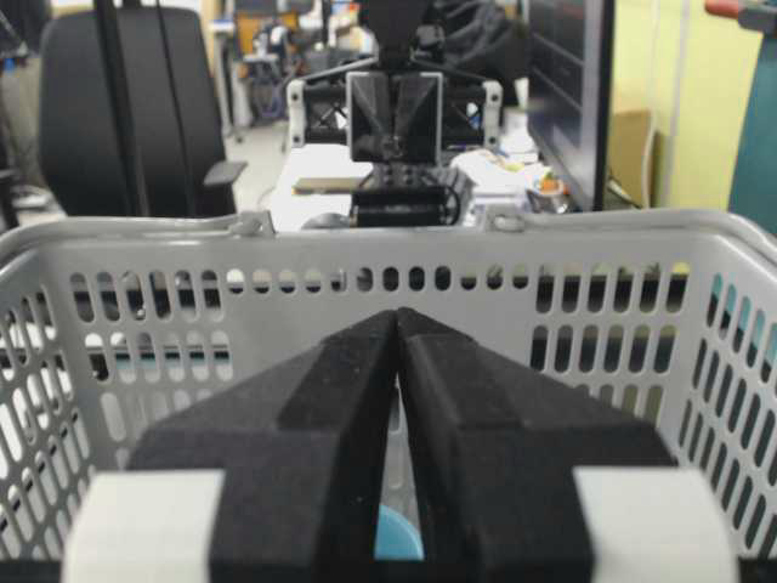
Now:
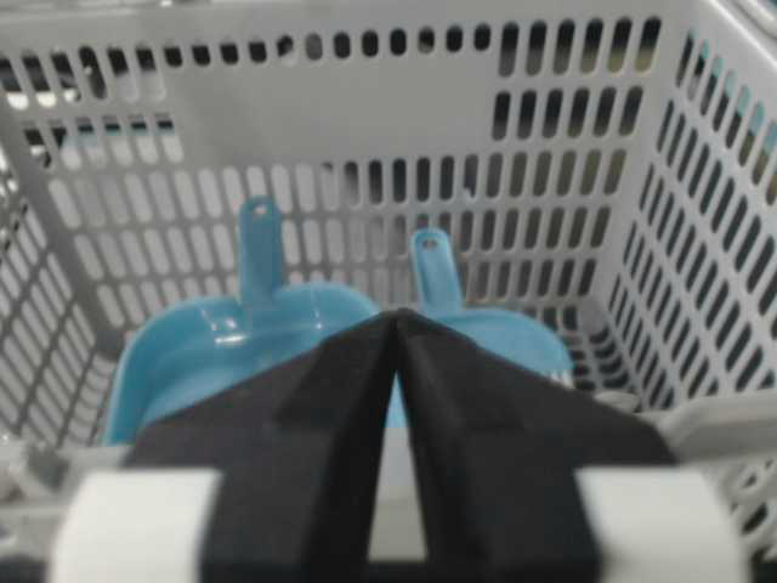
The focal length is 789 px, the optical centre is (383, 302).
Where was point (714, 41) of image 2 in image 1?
[741, 284]
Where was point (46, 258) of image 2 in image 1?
[87, 468]
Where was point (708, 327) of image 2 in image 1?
hidden
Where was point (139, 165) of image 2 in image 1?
[189, 382]
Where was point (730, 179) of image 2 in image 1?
[769, 411]
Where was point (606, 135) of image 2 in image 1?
[641, 371]
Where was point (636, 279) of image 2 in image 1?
hidden
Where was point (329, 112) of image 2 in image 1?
hidden
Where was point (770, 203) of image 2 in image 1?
out of view
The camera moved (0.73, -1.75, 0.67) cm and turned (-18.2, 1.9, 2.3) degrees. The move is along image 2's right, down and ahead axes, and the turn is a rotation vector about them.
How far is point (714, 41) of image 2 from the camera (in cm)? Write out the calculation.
In image 1: (741, 284)
Lens distortion: small
Corrected for the turn = (741, 284) rotated by (18.2, -1.9, -2.3) degrees = (725, 10)
Shift in y = 10 - 41 = -31 px
Pixels from centre = 10 - 302 = -292 px
Depth = (focal length * move down - pixels from centre * move ahead) / shift = (789 * (-1.75) - (-292) * 0.67) / (-31) = (-1380.75 - (-195.64)) / (-31) = -1185.11 / (-31) = 38.2 cm
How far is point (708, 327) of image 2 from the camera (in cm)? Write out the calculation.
In image 1: hidden, so can't triangulate
Depth ~ 38.9 cm
